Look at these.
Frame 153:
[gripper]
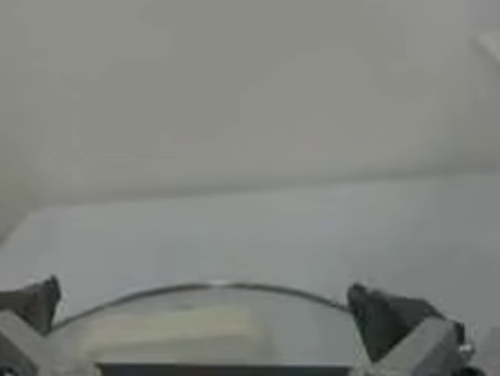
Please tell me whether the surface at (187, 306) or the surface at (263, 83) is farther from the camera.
surface at (263, 83)
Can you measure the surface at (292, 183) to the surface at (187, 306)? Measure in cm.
21.1
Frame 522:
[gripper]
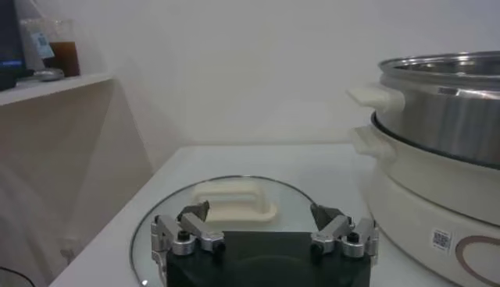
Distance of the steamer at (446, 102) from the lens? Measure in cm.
22.6
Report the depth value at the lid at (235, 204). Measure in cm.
37.6
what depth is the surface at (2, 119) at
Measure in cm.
76.5
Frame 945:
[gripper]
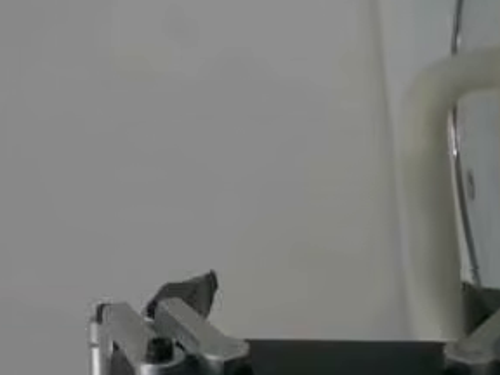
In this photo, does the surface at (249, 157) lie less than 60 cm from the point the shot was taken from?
Yes
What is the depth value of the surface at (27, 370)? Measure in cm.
55.1
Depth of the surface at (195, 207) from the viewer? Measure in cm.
51.0
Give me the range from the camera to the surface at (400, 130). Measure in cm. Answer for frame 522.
28.1
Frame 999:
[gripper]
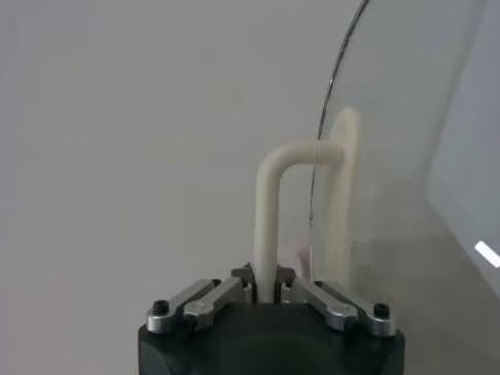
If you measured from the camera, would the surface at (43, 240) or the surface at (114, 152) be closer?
surface at (114, 152)
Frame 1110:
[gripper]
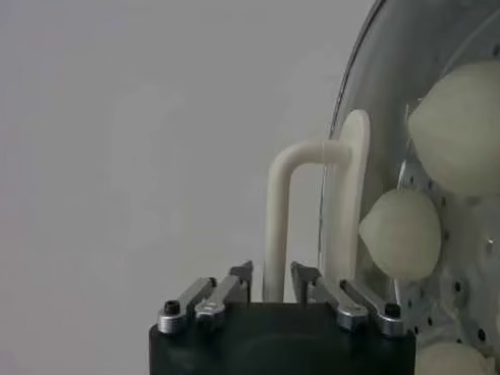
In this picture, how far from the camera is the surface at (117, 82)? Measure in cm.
44.9
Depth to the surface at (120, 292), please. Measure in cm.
51.0
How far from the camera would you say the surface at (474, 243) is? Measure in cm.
21.9
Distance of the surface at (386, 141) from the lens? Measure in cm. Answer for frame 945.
48.8
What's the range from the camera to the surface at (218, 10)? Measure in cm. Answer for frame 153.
64.3
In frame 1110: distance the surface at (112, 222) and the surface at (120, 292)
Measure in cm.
11.0
